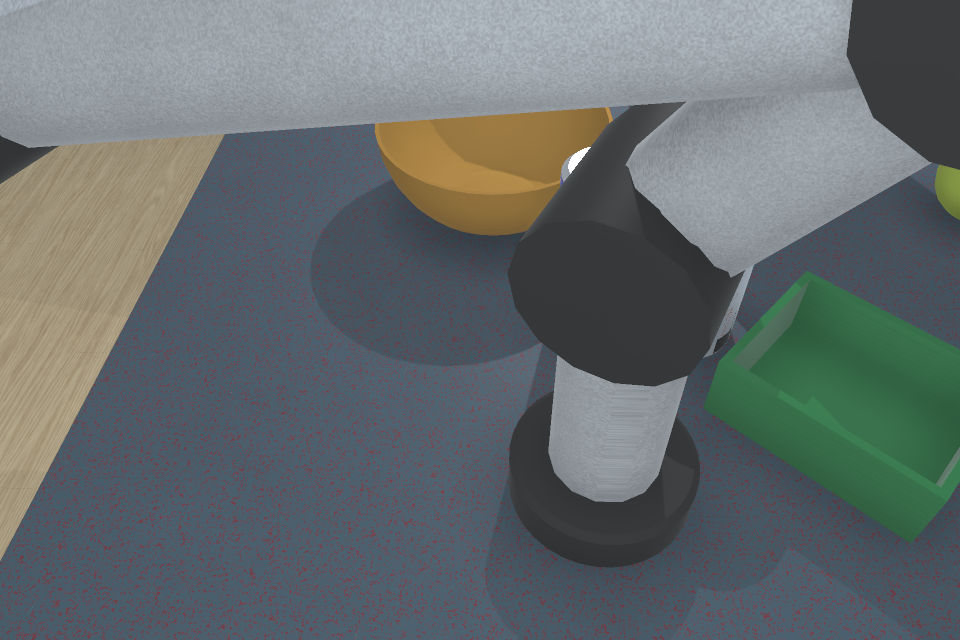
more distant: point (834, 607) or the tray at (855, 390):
the tray at (855, 390)
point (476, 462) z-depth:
47.9 centimetres
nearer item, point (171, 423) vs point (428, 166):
point (171, 423)
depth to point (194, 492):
46.7 centimetres
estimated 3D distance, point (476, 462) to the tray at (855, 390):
25.4 centimetres
